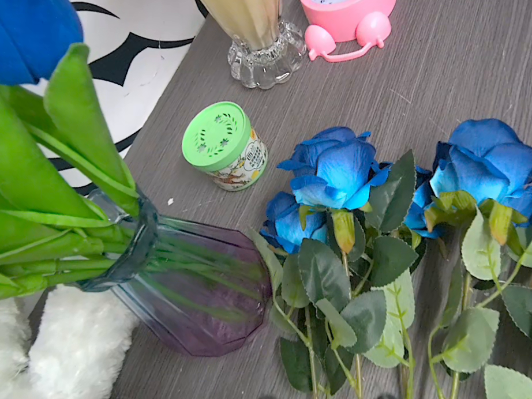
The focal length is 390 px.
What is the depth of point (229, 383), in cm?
30.5
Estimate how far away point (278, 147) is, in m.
0.398
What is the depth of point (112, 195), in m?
0.189
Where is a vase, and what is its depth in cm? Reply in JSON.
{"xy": [187, 276], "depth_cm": 24.1}
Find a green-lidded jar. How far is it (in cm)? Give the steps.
Location: (222, 146)
Edges: (193, 118), (262, 172)
Size in pixels = √((262 - 193)² + (172 - 118)²) = 88 px
Physical size ≈ 8.3 cm
Depth = focal length · physical size / size in pixels = 390 · 8.3 / 88 = 36.8 cm
